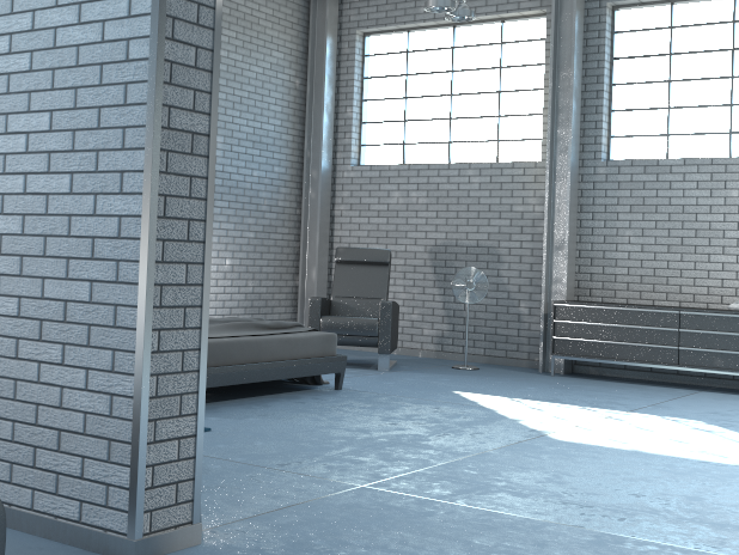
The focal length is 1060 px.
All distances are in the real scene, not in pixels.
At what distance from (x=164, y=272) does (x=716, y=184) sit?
7.28m

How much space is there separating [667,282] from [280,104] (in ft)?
14.3

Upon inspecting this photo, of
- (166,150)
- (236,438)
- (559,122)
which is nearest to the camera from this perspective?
(166,150)

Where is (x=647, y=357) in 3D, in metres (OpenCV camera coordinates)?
(2.38, 0.68, 9.37)

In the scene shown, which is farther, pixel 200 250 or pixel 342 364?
pixel 342 364

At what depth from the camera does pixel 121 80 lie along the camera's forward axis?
337cm

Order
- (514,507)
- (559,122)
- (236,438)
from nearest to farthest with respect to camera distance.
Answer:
(514,507), (236,438), (559,122)

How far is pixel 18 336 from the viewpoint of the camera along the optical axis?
3.62m

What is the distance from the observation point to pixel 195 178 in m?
3.48

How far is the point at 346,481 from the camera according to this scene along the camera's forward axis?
472 cm

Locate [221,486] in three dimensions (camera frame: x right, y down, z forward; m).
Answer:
(-0.62, 0.88, 4.48)

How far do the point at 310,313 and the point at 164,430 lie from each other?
6.15 meters

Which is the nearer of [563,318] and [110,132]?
[110,132]

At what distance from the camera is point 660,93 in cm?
1003

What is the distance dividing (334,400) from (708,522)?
11.3 feet

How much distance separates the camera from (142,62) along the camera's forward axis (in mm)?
3323

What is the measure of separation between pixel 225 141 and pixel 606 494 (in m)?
6.69

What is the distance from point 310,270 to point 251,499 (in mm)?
7401

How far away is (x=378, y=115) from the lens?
458 inches

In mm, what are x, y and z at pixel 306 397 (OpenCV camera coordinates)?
(-442, 838, 7444)

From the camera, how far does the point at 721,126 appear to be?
9748 mm

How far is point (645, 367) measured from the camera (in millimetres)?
9902

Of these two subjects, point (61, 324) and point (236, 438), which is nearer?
point (61, 324)
